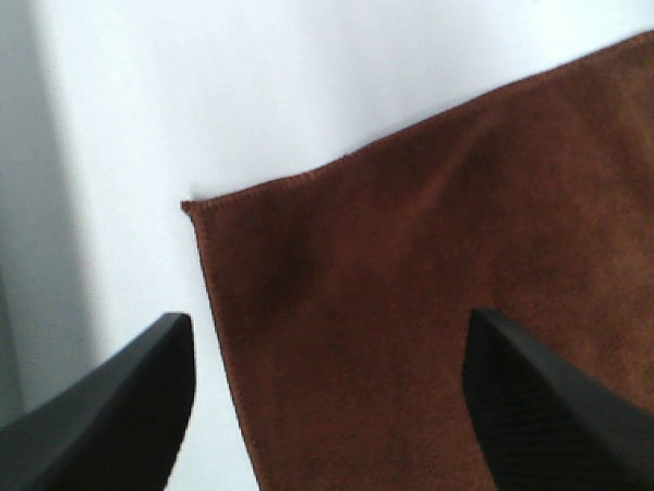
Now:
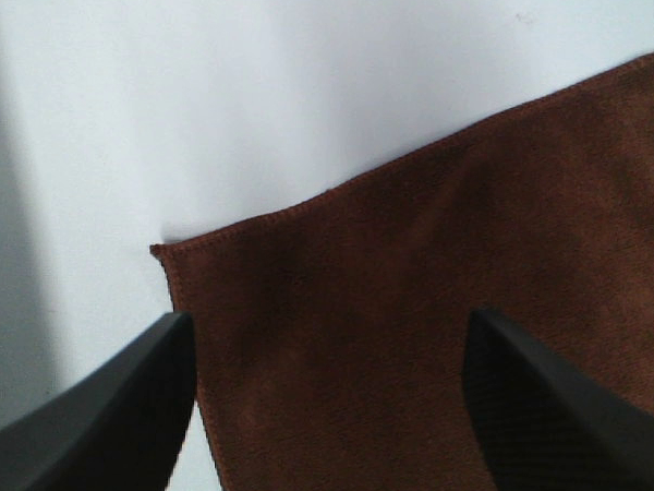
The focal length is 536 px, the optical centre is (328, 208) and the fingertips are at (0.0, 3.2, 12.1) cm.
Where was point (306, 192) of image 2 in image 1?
[324, 157]
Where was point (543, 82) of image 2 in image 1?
[548, 55]
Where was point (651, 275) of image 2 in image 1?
[644, 240]
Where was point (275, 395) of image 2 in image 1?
[292, 344]
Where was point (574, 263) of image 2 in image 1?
[573, 227]
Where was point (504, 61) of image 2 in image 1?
[511, 36]
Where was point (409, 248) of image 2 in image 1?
[419, 209]
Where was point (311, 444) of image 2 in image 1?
[324, 391]
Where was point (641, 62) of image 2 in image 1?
[640, 39]
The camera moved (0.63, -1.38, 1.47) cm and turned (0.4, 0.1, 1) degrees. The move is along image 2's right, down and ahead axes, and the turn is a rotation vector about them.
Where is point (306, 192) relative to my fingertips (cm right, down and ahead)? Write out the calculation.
Match in image 1: (324, 157)
Lens distortion: small
With the camera's turn undone = (324, 157) rotated by (-0.4, -0.1, -1) degrees = (322, 161)
Parallax in y = 161 - 192 = -31 px
Pixels from centre = 161 - 208 = -47 px
Depth = (focal length · move down - pixels from centre · move ahead) / parallax = (536 · (-1.38) - (-47) · 1.47) / (-31) = (-739.68 - (-69.09)) / (-31) = -670.59 / (-31) = 21.6 cm
Right of the camera = (x - centre x) · depth / focal length = (306 - 328) · 21.6 / 536 = -0.9 cm
Down from the camera = (y - centre y) · depth / focal length = (192 - 208) · 21.6 / 536 = -0.6 cm
From the fingertips = (right, down, depth) - fingertips = (-0.9, -0.6, 21.6) - (0.0, 3.2, 12.1) = (-0.9, -3.8, 9.5) cm
Would closing now pinch that exact spot? no
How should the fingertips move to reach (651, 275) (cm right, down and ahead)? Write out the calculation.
Match in image 1: (644, 240)
Lens distortion: small
With the camera's turn undone = (644, 240) rotated by (-0.4, -0.1, -1) degrees = (643, 238)
Parallax in y = 238 - 275 = -37 px
Pixels from centre = 238 - 208 = 30 px
Depth = (focal length · move down - pixels from centre · move ahead) / parallax = (536 · (-1.38) - 30 · 1.47) / (-37) = (-739.68 - 44.1) / (-37) = -783.78 / (-37) = 21.2 cm
Right of the camera ≈ 12.6 cm
Down from the camera ≈ 2.6 cm
From the fingertips = (right, down, depth) - fingertips = (12.6, 2.6, 21.2) - (0.0, 3.2, 12.1) = (12.6, -0.6, 9.1) cm
Would closing now pinch that exact spot? no
